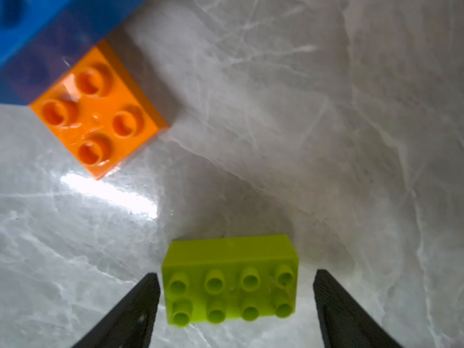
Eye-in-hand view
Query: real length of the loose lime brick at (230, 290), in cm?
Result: 6.3 centimetres.
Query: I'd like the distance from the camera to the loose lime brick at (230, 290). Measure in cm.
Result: 9.2 centimetres.
